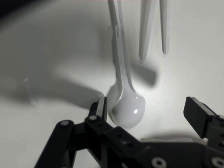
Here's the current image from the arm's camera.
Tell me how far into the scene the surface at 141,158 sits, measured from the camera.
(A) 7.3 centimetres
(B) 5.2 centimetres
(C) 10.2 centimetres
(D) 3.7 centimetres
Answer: (A) 7.3 centimetres
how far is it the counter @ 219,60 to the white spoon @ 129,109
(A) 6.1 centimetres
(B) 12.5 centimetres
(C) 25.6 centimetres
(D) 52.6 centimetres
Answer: (B) 12.5 centimetres
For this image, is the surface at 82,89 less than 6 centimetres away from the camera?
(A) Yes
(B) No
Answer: (B) No
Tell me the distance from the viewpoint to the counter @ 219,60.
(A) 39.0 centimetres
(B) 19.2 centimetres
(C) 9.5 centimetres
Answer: (B) 19.2 centimetres
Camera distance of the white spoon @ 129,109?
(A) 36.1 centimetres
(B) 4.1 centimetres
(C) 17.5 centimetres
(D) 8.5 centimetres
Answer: (C) 17.5 centimetres
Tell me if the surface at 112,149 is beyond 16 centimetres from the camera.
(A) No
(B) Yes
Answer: (A) No
